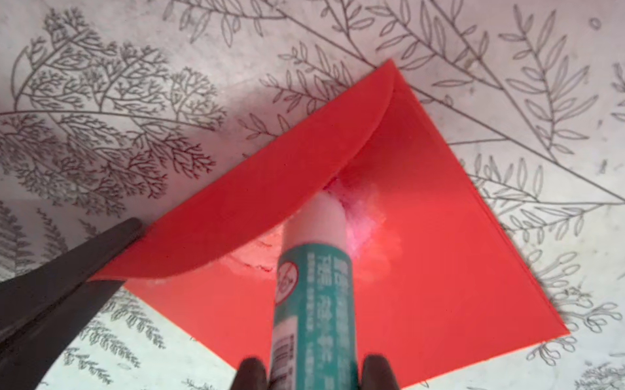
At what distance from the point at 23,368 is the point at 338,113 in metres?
0.090

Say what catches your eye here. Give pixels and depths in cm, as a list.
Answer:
- glue stick [313, 294]: 8.8 cm

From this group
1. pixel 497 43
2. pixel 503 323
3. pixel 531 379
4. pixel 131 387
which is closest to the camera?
pixel 497 43

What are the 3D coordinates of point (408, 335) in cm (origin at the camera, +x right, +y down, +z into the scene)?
(3.3, 4.3, 15.6)

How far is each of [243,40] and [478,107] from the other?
0.197ft

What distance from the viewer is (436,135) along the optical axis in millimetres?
111

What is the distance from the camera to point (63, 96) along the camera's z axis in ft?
0.394

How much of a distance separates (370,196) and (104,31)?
0.258ft

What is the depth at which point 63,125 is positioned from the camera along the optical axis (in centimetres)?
12.6

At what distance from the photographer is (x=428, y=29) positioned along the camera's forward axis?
0.320 feet

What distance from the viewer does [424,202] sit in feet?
0.388

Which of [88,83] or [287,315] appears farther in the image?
[88,83]

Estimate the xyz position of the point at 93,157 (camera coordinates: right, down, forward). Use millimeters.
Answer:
(-66, -11, 132)

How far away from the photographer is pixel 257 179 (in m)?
0.113

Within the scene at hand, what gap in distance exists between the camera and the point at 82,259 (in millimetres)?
117

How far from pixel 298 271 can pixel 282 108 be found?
42 millimetres

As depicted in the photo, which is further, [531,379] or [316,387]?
[531,379]

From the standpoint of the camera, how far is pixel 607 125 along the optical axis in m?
0.110
